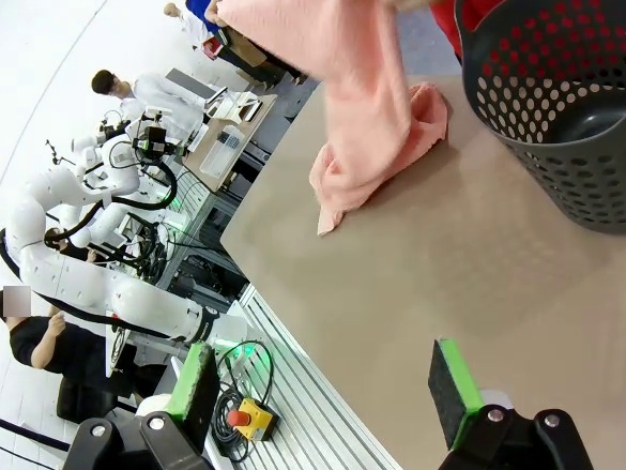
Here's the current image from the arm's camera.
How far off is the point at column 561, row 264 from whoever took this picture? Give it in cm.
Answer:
39.1 centimetres
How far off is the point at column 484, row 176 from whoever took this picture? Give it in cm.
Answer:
53.8 centimetres
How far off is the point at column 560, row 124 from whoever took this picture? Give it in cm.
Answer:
42.6 centimetres
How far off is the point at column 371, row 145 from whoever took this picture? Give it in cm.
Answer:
59.5 centimetres
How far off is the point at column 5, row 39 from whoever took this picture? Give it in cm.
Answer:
263.1 centimetres
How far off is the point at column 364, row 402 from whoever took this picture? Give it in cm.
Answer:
51.2 centimetres
